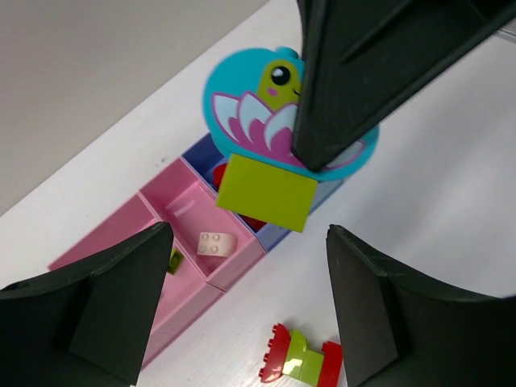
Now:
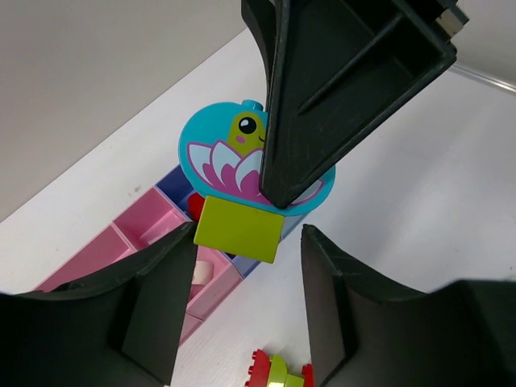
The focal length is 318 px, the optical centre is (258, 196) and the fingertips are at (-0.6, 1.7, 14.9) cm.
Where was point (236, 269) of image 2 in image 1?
[260, 243]
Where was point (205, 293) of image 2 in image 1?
[228, 265]
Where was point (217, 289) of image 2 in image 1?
[240, 262]
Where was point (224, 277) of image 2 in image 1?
[247, 251]
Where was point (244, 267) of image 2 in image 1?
[268, 241]
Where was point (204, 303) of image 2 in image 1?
[227, 275]
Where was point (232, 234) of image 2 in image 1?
[259, 199]
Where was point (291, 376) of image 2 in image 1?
[311, 351]
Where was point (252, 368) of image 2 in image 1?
[272, 341]
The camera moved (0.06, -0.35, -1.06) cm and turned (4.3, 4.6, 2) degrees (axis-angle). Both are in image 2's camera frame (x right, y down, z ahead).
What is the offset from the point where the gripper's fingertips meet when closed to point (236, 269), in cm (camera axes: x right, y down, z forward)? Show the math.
In image 1: (260, 243)
Lens distortion: small
Corrected for the turn = (260, 243) rotated by (-4.3, -4.6, -2) degrees = (236, 268)
Disparity in y = 268 - 269 = -1 px, too small to triangulate
Estimated depth ~ 38.7 cm
Right of the camera = (x - centre x) * depth / focal length = (236 - 258) * 38.7 / 318 = -2.7 cm
Down from the camera = (y - centre y) * depth / focal length = (269 - 196) * 38.7 / 318 = 8.9 cm
From the fingertips = (right, down, depth) - fingertips = (-2.7, 8.9, 38.7) - (-0.6, 1.7, 14.9) = (-2.1, 7.2, 23.8) cm
Between the fingers? no
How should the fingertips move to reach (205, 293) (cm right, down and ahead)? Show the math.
In image 1: (228, 265)
Lens distortion: small
Corrected for the turn = (228, 265) rotated by (-4.3, -4.6, -2) degrees = (204, 293)
Disparity in x = 204 - 205 = -1 px, too small to triangulate
Estimated depth ~ 36.0 cm
Right of the camera = (x - centre x) * depth / focal length = (205 - 258) * 36.0 / 318 = -6.0 cm
Down from the camera = (y - centre y) * depth / focal length = (293 - 196) * 36.0 / 318 = 11.0 cm
From the fingertips = (right, down, depth) - fingertips = (-6.0, 11.0, 36.0) - (-0.6, 1.7, 14.9) = (-5.4, 9.3, 21.1) cm
Between the fingers? no
